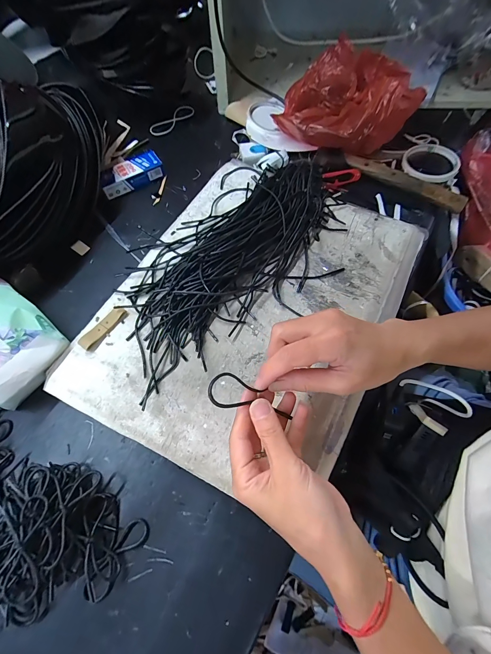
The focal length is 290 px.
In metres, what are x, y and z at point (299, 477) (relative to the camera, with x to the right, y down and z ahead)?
(0.038, 0.105, 0.205)

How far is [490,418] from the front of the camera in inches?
12.76

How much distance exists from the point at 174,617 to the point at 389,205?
557 mm

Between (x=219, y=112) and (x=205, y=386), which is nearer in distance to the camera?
(x=205, y=386)

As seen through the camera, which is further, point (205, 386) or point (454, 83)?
point (454, 83)

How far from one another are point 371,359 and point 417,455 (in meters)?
0.21

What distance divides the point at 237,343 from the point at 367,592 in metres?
0.23

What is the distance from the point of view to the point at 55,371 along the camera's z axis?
0.32 meters

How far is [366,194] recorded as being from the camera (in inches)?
17.97

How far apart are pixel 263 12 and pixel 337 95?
0.976 ft

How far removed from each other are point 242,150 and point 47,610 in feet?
2.02

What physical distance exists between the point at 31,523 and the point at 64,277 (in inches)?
11.75

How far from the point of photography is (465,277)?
22.75 inches

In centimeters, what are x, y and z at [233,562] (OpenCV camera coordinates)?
(-1.1, 21.1, 26.2)

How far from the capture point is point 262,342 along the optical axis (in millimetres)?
332

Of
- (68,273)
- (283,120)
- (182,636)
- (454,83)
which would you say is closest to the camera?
(182,636)

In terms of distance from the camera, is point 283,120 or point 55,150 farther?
point 283,120

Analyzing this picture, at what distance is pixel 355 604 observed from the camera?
0.19m

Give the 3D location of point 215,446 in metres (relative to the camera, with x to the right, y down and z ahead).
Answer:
(-0.029, 0.116, 0.286)

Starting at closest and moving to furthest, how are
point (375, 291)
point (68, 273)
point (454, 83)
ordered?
point (375, 291) < point (68, 273) < point (454, 83)

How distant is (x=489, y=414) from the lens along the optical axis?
0.33m

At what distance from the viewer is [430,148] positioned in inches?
19.54

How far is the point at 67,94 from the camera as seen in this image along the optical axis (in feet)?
1.35
